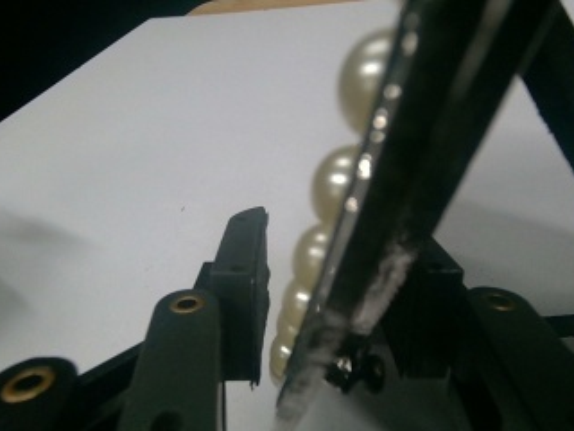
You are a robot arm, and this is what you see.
### What's the camera's distance to the point at (x=259, y=399)? [cm] Digits only.
13.4

### How distant is the point at (x=92, y=284) from the point at (x=504, y=155)? [cm] Digits only.
21.1

### What's the length of the vector from the point at (x=280, y=160) to the point at (x=106, y=277)? [cm] Digits only.
11.2

### From this vantage point, how far off is the point at (x=106, y=277)? [cm] Digits only.
19.9

### Calculate the distance from the point at (x=156, y=139) to the point at (x=266, y=51). [cm] Digits only.
12.8

### Given the point at (x=280, y=160) and the point at (x=156, y=139), return the one farther from the camera.
point at (x=156, y=139)

